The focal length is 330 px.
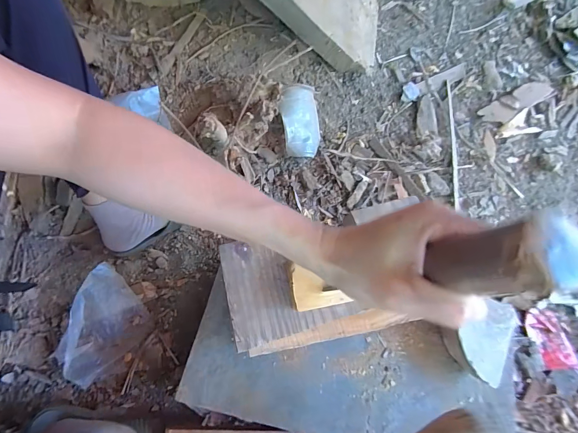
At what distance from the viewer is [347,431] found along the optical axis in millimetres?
443

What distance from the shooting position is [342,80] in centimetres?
76.4

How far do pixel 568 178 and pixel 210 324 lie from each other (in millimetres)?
846

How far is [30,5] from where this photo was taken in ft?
0.927

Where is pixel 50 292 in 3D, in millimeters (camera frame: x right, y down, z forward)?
(-416, 133, 537)

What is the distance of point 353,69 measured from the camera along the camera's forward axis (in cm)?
75.7

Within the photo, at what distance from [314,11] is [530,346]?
2.436ft

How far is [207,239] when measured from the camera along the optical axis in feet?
2.016

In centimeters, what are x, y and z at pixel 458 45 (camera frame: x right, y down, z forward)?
(40.8, -41.7, 85.1)

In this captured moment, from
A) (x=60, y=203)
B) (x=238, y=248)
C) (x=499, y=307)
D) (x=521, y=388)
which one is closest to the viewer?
(x=238, y=248)

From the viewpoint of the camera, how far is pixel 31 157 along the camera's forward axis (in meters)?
0.199

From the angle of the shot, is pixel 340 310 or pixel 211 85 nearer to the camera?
pixel 340 310

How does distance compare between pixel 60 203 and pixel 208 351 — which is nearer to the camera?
pixel 208 351

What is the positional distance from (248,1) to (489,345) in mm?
792

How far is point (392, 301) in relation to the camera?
0.196 metres

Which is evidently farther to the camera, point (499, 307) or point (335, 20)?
point (335, 20)

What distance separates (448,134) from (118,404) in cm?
83.9

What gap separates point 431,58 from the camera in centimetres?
83.4

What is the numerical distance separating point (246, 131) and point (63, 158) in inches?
17.78

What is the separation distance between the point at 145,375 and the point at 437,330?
458mm

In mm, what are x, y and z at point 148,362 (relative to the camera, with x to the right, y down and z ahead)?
(-233, 240, 525)

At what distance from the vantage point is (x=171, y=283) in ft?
1.876

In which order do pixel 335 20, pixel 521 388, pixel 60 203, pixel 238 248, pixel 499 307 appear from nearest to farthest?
pixel 238 248, pixel 499 307, pixel 60 203, pixel 521 388, pixel 335 20
